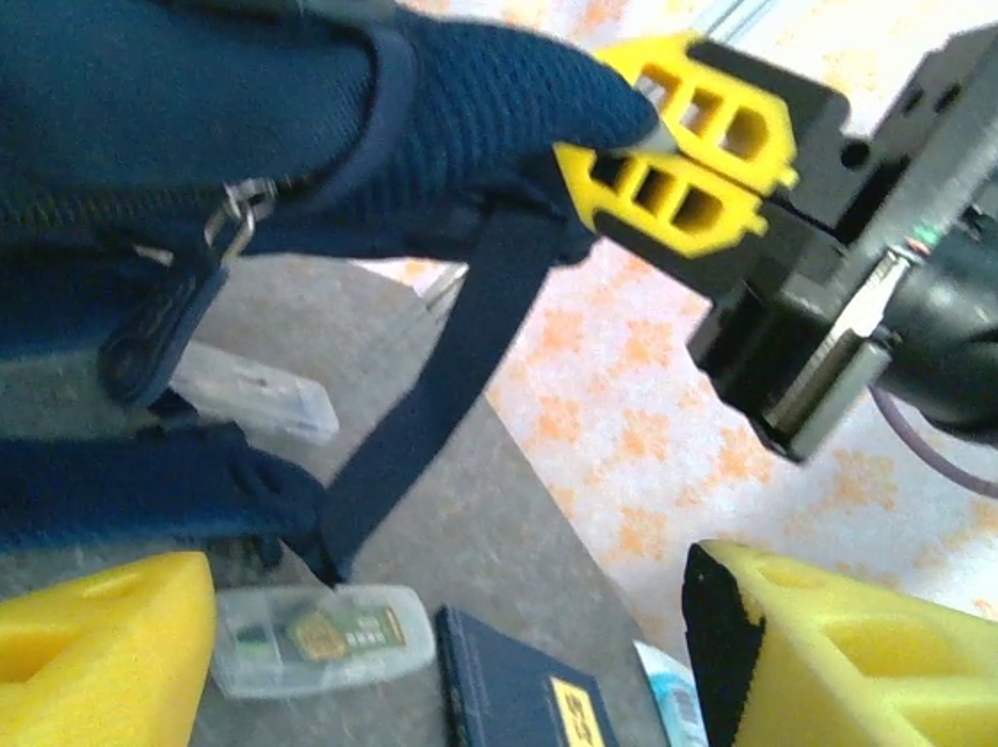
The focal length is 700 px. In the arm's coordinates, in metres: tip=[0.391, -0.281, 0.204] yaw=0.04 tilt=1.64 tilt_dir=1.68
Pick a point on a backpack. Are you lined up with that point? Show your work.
Backpack: at (146, 91)
Spot straight below the gripper: below the picture
Error right in the picture ≈ -0.070 m
Error up in the picture ≈ 0.015 m
Picture right, in the arm's axes = (cos(yaw), sin(yaw)) = (cos(0.04), sin(0.04)) = (0.999, 0.040)
Picture up, in the arm's axes = (-sin(yaw), cos(yaw)) = (-0.040, 0.999)
Move = error right * picture right + error up * picture up = -0.070 * (0.999, 0.040) + 0.015 * (-0.040, 0.999) = (-0.071, 0.012) m
Target = tip + move = (0.391, -0.281) + (-0.071, 0.012) = (0.320, -0.269) m
Length of the move = sqrt((-0.071)^2 + 0.012^2) = 0.072 m
Lined up (within 0.02 m)? 0.072 >= 0.02, so no
